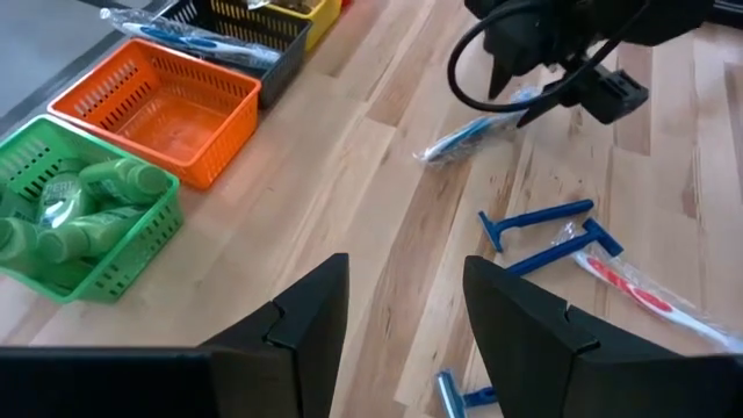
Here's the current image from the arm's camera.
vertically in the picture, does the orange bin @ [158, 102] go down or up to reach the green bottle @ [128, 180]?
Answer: down
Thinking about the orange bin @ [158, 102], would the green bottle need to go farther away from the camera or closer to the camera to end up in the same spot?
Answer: farther
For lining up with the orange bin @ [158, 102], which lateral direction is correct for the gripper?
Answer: left
